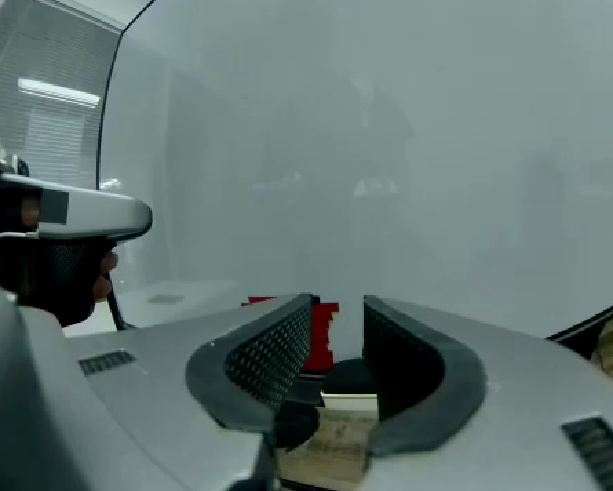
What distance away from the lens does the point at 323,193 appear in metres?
0.192

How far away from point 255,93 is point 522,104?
0.284 metres

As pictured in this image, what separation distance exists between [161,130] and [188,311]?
28.3 cm

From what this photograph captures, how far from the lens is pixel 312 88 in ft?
0.570

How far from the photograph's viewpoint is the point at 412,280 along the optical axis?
0.575ft

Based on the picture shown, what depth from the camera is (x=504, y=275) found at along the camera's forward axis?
14.1 centimetres

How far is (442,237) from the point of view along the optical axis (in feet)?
0.518

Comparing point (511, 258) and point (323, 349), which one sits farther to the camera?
point (323, 349)

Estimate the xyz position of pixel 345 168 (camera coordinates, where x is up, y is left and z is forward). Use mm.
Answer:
(70, -35, 179)

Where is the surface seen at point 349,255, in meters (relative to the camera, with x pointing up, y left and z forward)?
(-0.010, -0.040, 0.194)

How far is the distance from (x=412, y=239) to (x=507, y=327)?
0.137 metres

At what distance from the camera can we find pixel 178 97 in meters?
0.250

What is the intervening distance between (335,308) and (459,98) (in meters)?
0.234

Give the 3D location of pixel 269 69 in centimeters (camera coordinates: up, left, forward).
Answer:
(19.7, 5.1, 18.7)

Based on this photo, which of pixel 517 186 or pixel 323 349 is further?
pixel 323 349

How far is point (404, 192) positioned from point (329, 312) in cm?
13.8

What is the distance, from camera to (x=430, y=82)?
12.9cm

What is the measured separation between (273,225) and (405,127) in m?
0.162

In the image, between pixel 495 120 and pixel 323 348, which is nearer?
pixel 495 120

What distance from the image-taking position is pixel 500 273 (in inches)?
5.61

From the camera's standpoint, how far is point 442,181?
14.8cm
